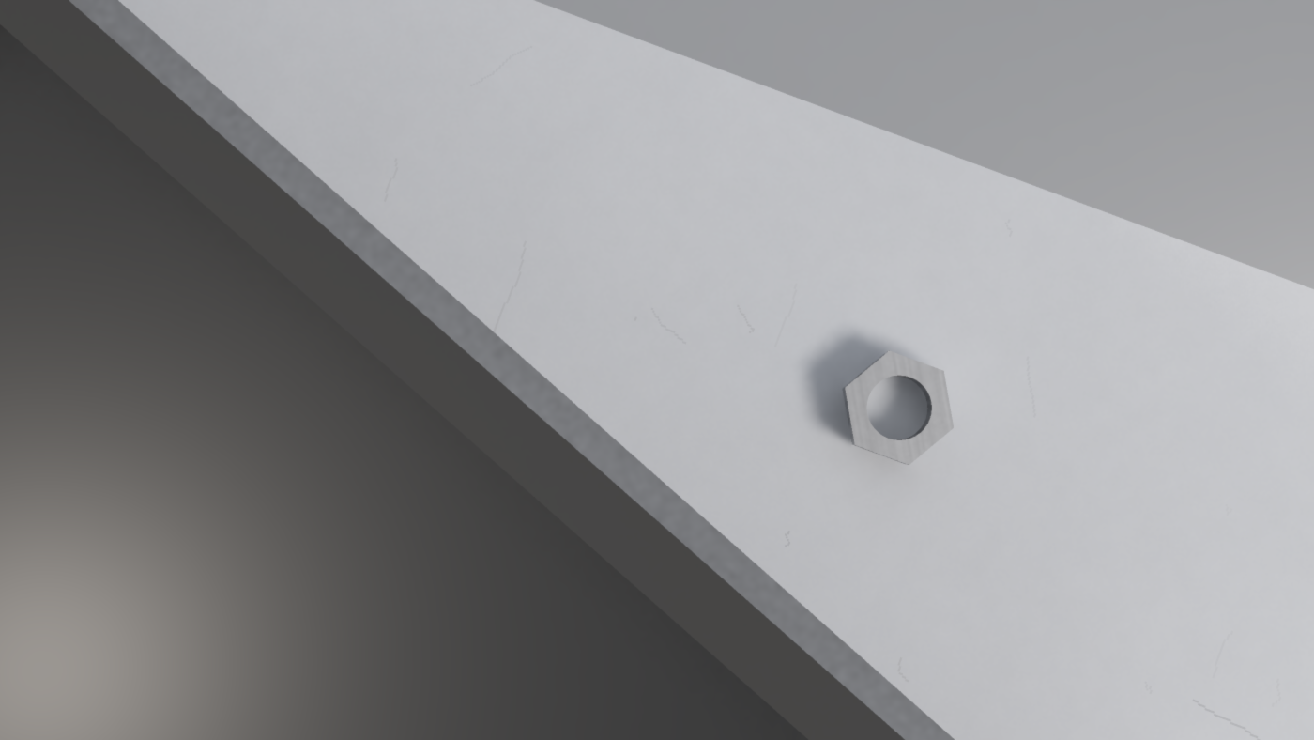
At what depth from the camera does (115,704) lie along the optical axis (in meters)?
0.461

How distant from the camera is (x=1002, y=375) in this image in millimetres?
464

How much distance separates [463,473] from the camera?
46.1 cm

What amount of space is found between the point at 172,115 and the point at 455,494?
0.173m

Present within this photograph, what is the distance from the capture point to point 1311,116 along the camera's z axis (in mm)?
1325

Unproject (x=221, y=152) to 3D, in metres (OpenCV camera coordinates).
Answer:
(-0.045, -0.023, 0.295)

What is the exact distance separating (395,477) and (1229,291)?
139 millimetres

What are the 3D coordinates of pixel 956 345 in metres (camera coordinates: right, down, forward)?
(0.049, -0.004, 0.464)

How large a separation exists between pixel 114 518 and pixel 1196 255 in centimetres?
18.1

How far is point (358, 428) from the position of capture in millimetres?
462

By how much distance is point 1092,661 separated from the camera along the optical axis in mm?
462

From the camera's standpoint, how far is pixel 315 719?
0.461m

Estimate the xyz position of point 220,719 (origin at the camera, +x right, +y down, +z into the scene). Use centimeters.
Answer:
(-7.1, 5.7, 46.1)

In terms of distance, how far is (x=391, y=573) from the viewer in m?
0.461

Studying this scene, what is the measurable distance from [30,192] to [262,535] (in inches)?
2.65

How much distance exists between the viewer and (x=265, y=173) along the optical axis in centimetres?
29.7

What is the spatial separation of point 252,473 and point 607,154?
77 mm

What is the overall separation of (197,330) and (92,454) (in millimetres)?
26
